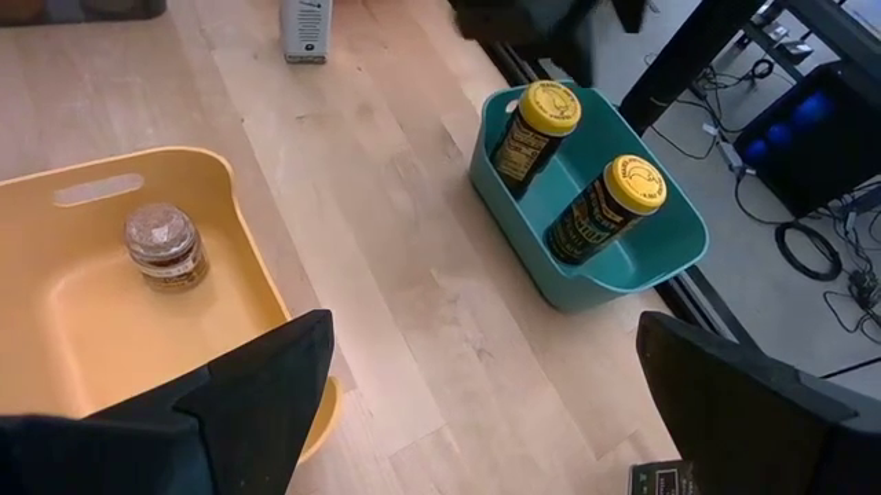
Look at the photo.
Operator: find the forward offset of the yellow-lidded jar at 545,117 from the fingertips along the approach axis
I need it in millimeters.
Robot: 262
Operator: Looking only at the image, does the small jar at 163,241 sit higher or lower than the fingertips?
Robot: higher
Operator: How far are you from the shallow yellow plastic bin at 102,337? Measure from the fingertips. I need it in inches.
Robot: 11.3
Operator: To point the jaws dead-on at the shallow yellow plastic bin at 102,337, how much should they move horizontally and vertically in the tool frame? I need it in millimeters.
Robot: left by 227; down by 95
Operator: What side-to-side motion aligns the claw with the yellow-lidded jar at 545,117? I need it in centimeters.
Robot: right by 6.8
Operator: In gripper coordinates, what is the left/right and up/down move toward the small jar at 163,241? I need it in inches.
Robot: left by 7.0; down by 1.3
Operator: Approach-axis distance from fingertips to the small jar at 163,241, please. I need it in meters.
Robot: 0.151
